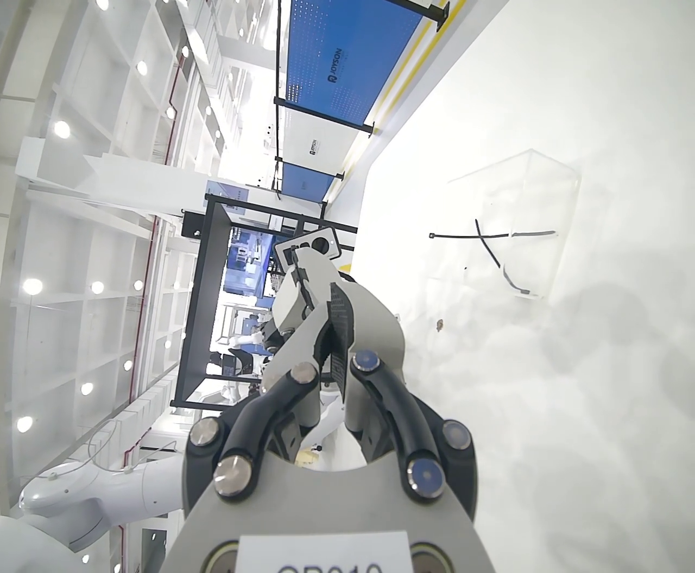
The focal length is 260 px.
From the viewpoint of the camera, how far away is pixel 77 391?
3.038 meters

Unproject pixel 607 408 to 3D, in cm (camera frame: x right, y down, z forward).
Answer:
(14.3, 6.2, 13.0)

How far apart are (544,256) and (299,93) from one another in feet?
9.344

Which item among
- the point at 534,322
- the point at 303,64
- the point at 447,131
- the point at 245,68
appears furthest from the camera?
the point at 245,68

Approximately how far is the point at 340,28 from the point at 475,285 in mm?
2334

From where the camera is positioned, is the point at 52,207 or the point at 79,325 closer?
the point at 52,207

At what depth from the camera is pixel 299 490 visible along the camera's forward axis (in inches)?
2.43

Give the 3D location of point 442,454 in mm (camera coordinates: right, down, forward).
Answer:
(26, 41, 65)

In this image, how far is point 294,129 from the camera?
282.2 cm

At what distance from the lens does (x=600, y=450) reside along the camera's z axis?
0.422 ft

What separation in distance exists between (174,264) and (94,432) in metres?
2.540

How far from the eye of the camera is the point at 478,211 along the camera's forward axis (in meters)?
0.258

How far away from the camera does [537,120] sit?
199 millimetres

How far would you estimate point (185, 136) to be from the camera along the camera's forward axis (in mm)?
3640

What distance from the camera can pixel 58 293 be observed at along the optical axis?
2585mm

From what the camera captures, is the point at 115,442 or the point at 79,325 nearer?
the point at 79,325

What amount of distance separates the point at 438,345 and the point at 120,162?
11.319ft
